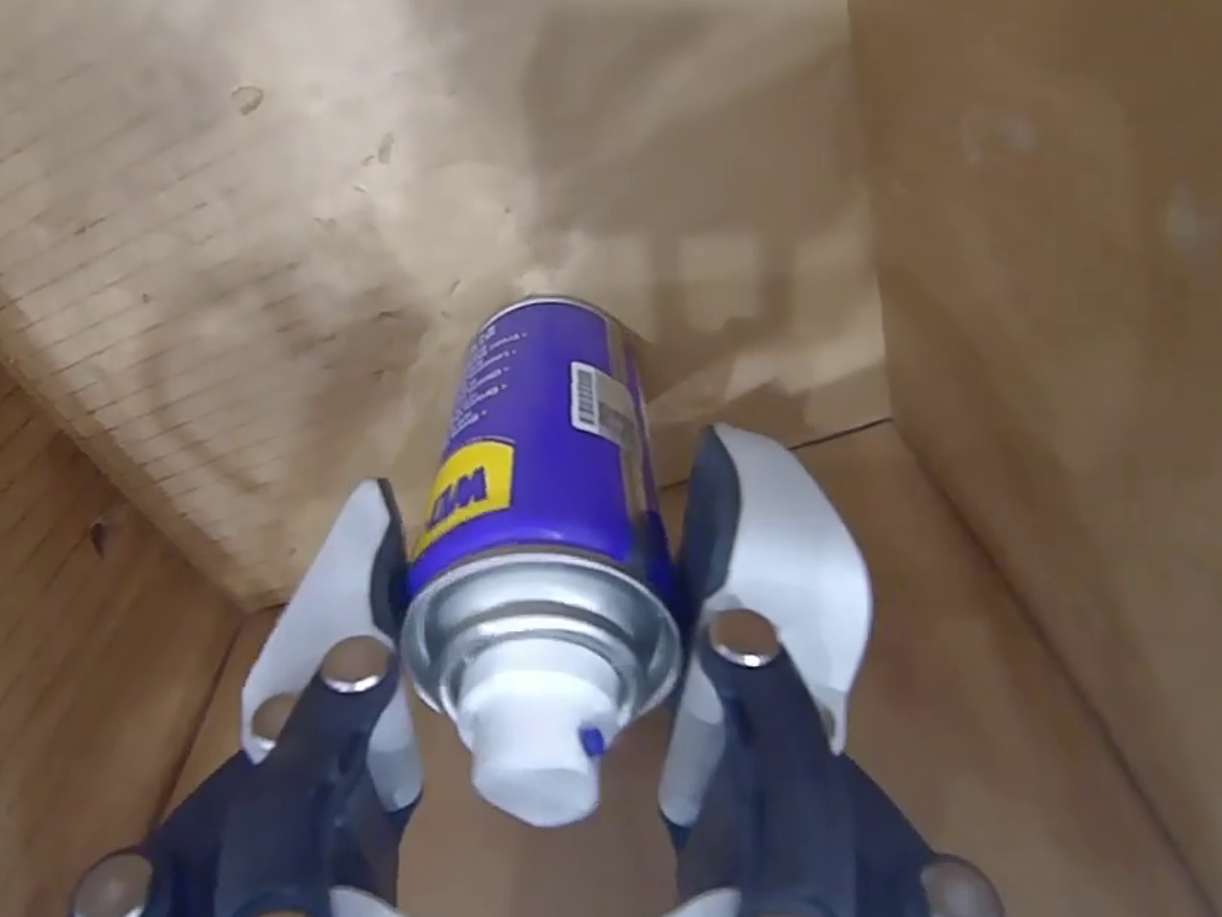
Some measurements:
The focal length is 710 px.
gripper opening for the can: 0.039 m.
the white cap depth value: 0.093 m.
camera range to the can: 0.098 m.
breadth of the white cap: 0.018 m.
